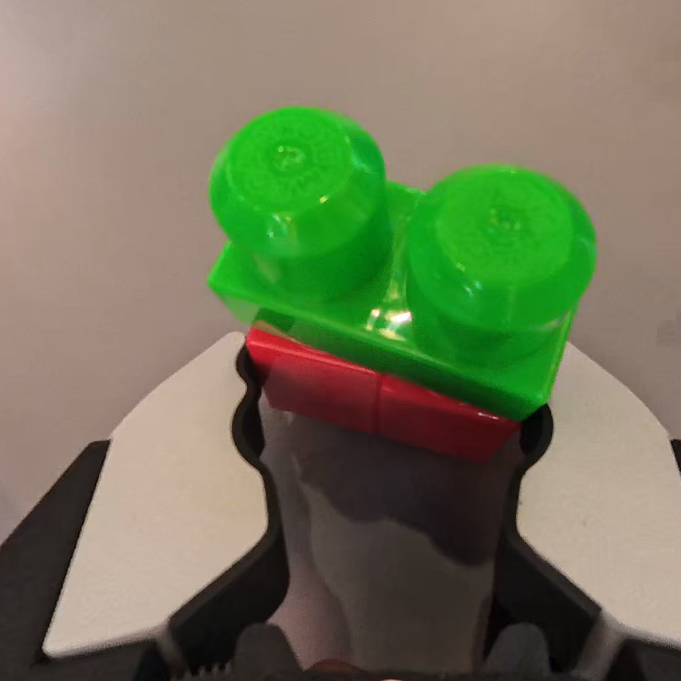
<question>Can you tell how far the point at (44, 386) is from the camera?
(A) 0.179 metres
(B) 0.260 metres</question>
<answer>(A)</answer>
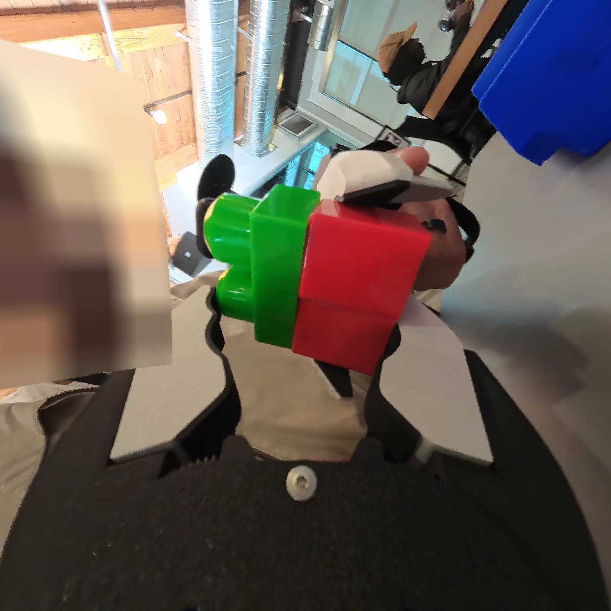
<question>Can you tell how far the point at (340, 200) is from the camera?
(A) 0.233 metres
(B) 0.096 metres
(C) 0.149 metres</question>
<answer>(B)</answer>
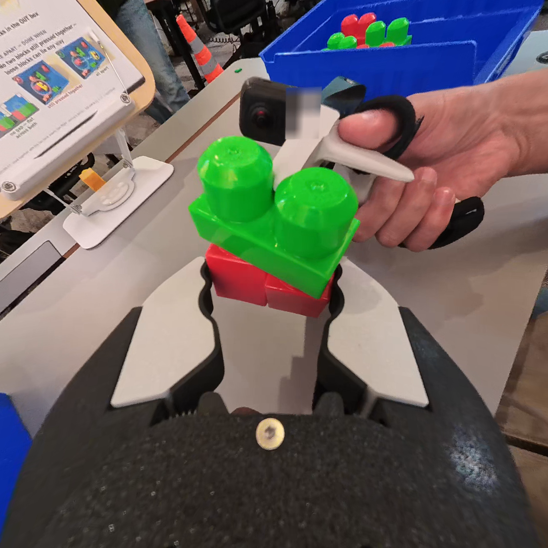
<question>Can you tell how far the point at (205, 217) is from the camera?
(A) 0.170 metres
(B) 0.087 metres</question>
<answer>(B)</answer>
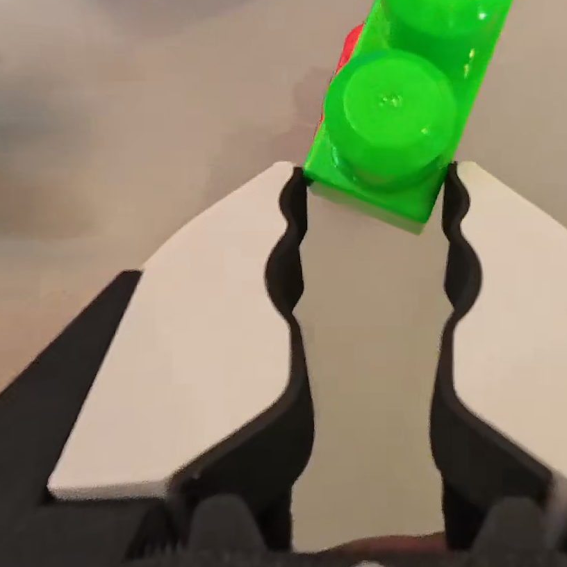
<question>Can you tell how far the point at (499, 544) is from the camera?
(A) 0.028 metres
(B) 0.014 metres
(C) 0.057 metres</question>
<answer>(C)</answer>
